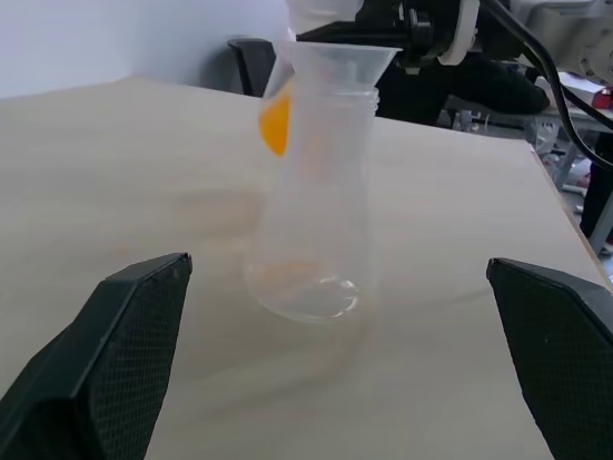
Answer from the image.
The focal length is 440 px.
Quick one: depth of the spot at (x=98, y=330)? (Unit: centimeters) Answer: ~6.4 cm
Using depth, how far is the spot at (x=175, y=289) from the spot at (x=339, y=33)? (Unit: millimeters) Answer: ~185 mm
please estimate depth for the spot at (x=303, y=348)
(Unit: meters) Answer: ~0.231 m
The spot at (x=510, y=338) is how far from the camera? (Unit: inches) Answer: ~3.6 in
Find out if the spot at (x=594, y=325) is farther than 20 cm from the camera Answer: nope
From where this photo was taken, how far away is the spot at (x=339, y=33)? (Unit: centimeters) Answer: ~22.9 cm
